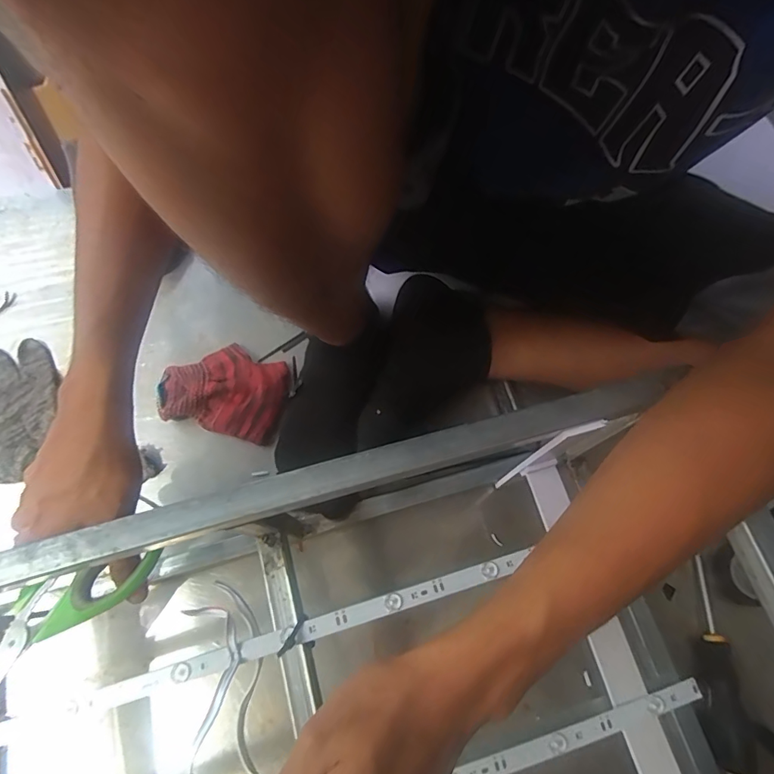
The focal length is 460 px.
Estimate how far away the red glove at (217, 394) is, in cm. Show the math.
Edges: (163, 373), (285, 405)
Real span ≈ 13.5 cm
Apparent span = sqrt((285 - 163)^2 + (405 - 373)^2) = 126 px
Distance from the camera = focal length * real span / apparent span = 460 * 13.5 / 126 = 49.3 cm
